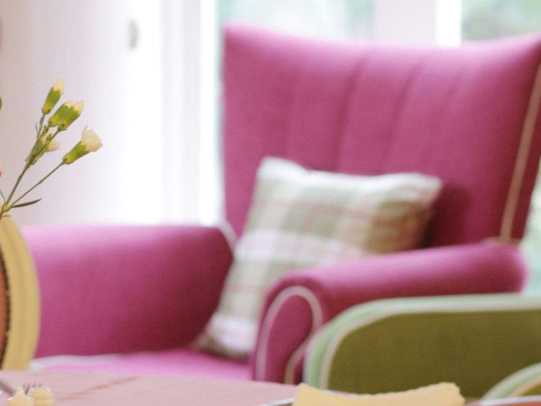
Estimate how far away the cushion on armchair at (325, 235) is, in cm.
585.2
